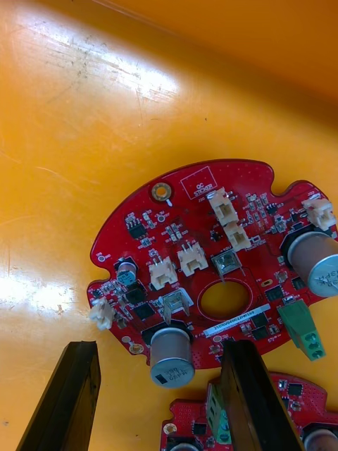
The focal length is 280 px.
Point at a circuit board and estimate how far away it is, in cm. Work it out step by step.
Location: (174, 238)
Endpoints: (92, 260), (289, 267)
Size in pixels = sqrt((289 - 92)^2 + (267 - 260)^2) = 197 px
Physical size: about 7.0 cm
Distance from the camera = focal length * physical size / size in pixels = 280 * 7.0 / 197 = 9.9 cm
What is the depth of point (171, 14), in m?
0.085
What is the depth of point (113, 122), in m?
0.095
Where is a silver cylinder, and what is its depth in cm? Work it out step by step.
Location: (170, 354)
Endpoints: (151, 357), (191, 357)
Size in pixels = 191 - 151 = 40 px
Physical size: about 1.4 cm
Distance from the camera = focal length * physical size / size in pixels = 280 * 1.4 / 40 = 9.8 cm
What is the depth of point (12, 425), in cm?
14.0
